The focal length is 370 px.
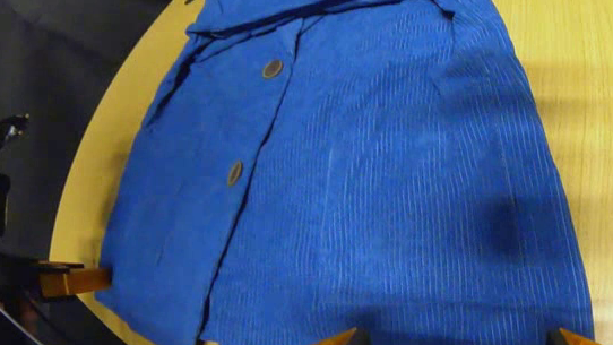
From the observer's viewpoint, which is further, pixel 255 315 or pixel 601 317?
pixel 255 315

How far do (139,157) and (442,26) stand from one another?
0.32 metres

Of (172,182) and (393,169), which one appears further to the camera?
(172,182)

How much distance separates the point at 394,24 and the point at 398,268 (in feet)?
0.71

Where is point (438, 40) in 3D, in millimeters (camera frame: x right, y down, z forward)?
(86, -110, 232)

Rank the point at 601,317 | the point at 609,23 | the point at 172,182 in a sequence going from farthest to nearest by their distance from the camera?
the point at 172,182 → the point at 609,23 → the point at 601,317

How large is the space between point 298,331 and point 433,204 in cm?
11.6

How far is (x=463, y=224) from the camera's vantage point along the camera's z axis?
16.7cm

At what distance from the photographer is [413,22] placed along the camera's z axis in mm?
258

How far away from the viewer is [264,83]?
31.2 cm

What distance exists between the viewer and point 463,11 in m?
0.22

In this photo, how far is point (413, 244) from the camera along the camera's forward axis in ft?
0.58

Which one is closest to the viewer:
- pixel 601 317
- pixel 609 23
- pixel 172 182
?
pixel 601 317

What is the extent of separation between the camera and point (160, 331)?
265mm

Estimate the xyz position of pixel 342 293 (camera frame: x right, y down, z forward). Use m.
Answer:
(0.016, 0.075, 0.189)

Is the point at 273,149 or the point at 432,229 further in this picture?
the point at 273,149

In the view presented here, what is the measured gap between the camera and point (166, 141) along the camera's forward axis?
0.35m

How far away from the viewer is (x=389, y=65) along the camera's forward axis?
0.800ft

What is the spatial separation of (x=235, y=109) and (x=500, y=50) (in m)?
0.22

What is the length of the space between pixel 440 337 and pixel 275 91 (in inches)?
9.45

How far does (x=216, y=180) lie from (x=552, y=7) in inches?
12.03

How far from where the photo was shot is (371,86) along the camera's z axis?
0.24 meters

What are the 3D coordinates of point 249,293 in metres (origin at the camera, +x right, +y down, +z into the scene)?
(-0.042, 0.086, 0.225)
